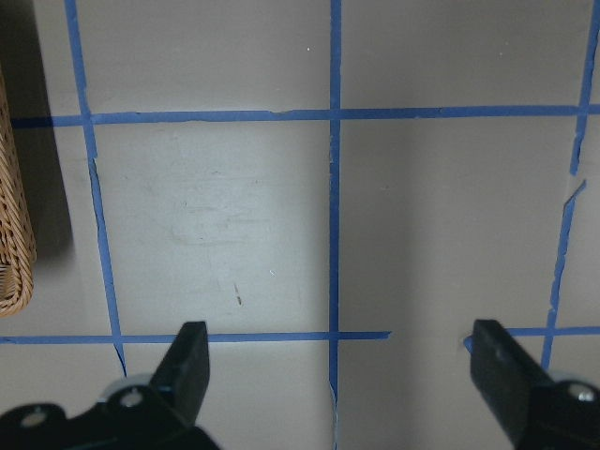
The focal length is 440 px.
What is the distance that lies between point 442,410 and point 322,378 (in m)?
0.147

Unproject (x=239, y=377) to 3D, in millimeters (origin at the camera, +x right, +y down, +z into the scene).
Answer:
(-77, 175, 499)

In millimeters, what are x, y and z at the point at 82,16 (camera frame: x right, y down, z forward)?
(-204, -188, 397)

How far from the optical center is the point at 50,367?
0.494 m

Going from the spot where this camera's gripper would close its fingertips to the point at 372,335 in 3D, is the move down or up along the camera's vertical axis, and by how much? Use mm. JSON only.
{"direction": "down", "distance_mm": 85}

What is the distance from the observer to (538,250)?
0.459 metres

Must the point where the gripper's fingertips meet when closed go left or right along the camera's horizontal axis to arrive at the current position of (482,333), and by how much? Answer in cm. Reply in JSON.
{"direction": "right", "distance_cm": 4.3}

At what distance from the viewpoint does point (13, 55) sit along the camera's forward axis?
0.406 metres

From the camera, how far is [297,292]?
0.472 meters

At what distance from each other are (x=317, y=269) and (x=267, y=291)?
0.192ft

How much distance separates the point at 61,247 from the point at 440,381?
43.9 centimetres

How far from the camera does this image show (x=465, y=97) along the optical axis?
417 millimetres

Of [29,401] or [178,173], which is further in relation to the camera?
[29,401]

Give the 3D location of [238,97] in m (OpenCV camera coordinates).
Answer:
(-0.066, -0.119, 0.417)

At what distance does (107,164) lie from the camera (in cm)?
43.3

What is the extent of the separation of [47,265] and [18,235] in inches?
3.12

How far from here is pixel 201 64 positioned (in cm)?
40.8

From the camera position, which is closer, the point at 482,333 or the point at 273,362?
the point at 482,333

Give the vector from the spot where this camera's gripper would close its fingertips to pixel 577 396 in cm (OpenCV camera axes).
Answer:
(4.8, -0.1, -6.3)

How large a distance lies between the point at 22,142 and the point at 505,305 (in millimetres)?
523

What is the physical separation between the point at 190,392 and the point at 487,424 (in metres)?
0.502

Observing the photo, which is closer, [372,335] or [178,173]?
[178,173]

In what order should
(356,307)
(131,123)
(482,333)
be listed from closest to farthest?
(482,333) < (131,123) < (356,307)

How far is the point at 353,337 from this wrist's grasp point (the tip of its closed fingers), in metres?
0.341

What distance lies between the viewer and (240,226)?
45.1 centimetres

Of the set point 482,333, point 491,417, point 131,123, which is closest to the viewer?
point 482,333

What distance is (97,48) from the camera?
404 mm
